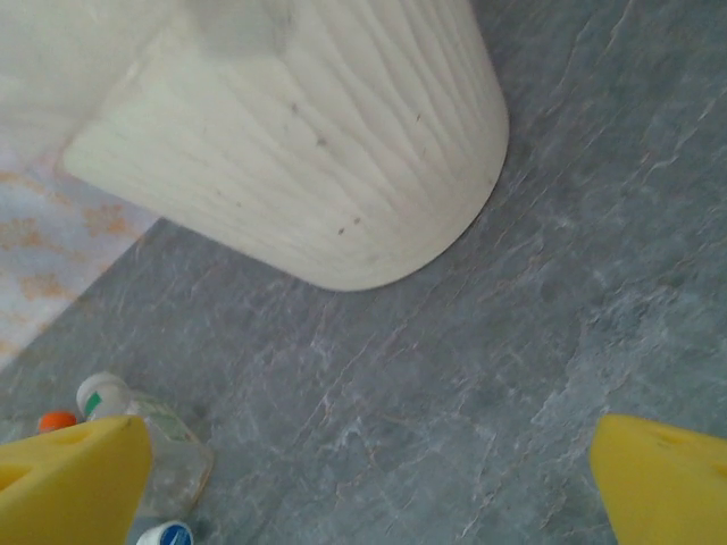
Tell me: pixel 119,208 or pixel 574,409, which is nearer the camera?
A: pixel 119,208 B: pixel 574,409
B
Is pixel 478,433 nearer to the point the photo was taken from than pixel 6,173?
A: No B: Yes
B
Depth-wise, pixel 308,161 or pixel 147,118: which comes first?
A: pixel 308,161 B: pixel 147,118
B
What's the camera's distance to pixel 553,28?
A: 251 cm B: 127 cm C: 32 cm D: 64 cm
C
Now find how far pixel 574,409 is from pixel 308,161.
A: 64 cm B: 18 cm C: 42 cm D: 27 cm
B
